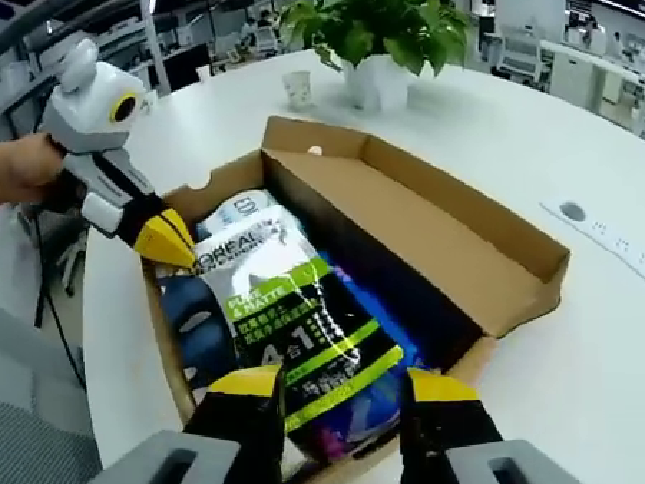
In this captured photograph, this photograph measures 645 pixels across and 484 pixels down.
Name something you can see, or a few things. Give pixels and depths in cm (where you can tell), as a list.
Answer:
- cable grommet [569, 211]
- socket strip [635, 259]
- potted plant [376, 17]: 42.8 cm
- pouch [294, 318]: 17.3 cm
- paper cup [300, 89]: 64.5 cm

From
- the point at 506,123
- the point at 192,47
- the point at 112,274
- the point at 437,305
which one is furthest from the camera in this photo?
the point at 192,47

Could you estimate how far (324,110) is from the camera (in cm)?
63.6

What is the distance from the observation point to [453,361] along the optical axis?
159 mm

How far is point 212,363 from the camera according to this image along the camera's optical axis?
6.74 inches

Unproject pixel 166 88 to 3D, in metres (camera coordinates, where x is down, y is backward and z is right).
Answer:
(-0.993, -1.613, -1.043)

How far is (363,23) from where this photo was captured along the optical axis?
42.2 centimetres

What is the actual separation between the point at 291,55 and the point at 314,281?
168.8 centimetres

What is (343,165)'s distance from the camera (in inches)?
13.93

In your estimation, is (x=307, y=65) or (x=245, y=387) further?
(x=307, y=65)

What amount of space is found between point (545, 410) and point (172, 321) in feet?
0.926

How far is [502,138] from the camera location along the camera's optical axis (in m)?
0.458

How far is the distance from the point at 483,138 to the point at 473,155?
0.256ft

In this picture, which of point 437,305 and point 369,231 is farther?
point 369,231

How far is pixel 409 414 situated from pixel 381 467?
0.441ft

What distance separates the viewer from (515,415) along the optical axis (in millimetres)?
163

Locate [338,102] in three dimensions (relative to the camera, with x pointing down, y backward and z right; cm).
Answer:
(-33.5, -67.2, 3.7)

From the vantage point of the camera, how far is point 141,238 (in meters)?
0.189
